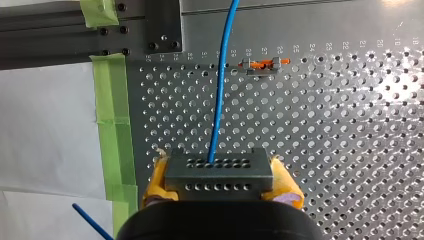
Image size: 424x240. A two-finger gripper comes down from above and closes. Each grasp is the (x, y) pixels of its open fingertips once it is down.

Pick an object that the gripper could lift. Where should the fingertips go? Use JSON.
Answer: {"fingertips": [[263, 83], [264, 47]]}

